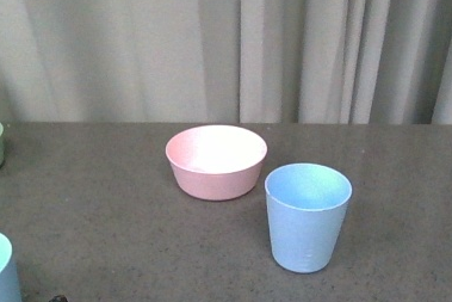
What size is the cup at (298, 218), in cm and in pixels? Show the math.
Physical size ≈ 10.2 cm
Opposite edges: (283, 267), (316, 164)
Apparent size = √((316 − 283)² + (267 − 164)²) = 108 px
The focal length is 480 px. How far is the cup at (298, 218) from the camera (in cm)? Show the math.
Distance = focal length × physical size ÷ apparent size = 480 × 10.2 ÷ 108 = 45.3 cm
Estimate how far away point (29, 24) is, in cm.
65.0
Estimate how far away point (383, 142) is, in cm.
67.4
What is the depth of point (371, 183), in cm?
58.2
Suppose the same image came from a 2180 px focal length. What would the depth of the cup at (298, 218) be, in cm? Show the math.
Distance = focal length × physical size ÷ apparent size = 2180 × 10.2 ÷ 108 = 205.9 cm
